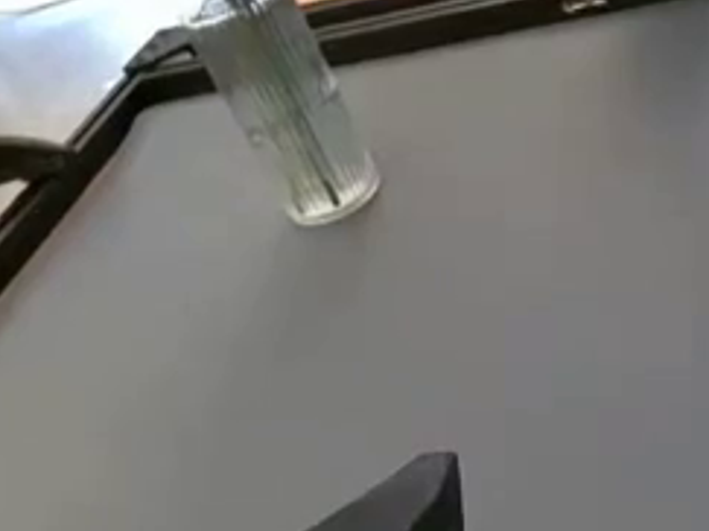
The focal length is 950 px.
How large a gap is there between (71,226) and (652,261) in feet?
1.190

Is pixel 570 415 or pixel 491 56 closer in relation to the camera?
pixel 570 415

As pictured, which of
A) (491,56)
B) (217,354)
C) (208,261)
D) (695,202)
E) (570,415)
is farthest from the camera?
(491,56)

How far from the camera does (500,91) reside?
53.6 centimetres

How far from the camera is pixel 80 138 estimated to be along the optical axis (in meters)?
0.660

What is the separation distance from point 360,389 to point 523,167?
0.496 feet

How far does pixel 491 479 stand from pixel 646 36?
314mm

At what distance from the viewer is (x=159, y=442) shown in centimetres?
40.8

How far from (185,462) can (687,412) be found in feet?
0.653

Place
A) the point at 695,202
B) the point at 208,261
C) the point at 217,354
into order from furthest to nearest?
the point at 208,261, the point at 217,354, the point at 695,202

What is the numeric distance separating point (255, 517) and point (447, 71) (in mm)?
324

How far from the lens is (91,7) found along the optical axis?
4.011 metres

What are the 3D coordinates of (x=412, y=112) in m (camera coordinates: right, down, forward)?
(0.036, -0.087, 0.556)

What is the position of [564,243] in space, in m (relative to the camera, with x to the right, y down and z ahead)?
(0.091, -0.010, 0.406)

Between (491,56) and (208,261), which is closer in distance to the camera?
(208,261)

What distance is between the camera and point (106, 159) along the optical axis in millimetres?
660

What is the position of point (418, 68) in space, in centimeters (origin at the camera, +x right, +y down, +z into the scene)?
(4.2, -12.1, 60.1)

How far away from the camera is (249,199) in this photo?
546 mm

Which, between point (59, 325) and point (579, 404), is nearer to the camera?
point (579, 404)

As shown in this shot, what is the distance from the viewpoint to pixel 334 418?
1.234ft

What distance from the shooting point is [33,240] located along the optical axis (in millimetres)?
598

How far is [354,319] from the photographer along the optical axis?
0.421 m

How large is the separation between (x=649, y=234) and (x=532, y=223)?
0.059 m
